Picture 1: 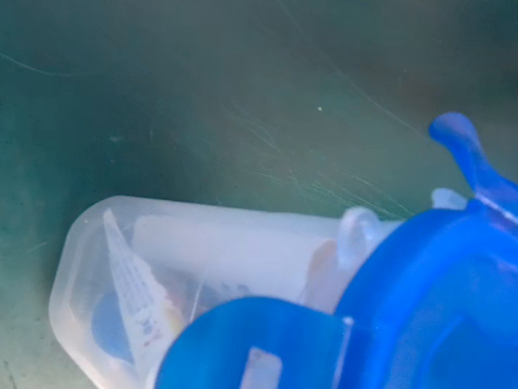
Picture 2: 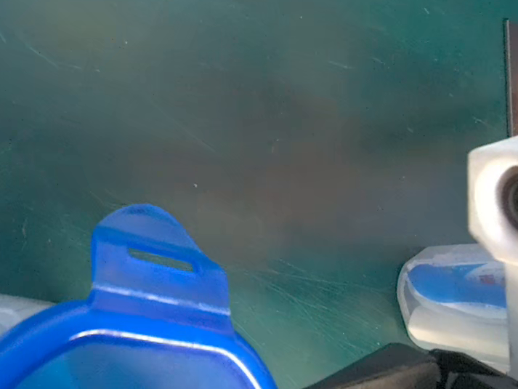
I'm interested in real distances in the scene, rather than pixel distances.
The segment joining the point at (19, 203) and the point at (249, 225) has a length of 12.9 centimeters.
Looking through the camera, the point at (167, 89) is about 26.0 centimeters away.
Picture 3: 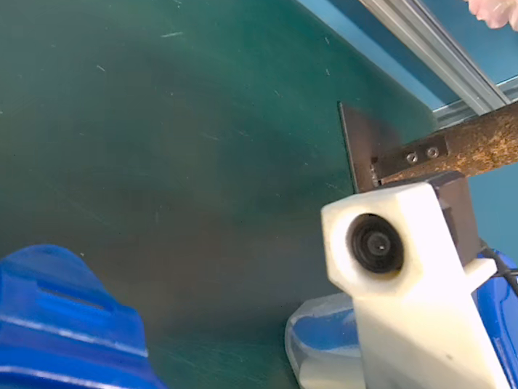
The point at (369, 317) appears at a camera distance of 15.3 centimeters.
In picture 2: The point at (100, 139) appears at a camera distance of 23.6 centimeters.
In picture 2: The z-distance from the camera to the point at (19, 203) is 21.0 centimeters.
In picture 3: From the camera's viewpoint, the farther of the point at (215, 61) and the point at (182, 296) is the point at (215, 61).
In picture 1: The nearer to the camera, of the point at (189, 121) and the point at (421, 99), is the point at (189, 121).
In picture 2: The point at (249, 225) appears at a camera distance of 28.8 centimeters.
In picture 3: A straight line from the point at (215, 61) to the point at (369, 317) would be 23.3 centimeters long.
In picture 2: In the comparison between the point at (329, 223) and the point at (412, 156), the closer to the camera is the point at (329, 223).
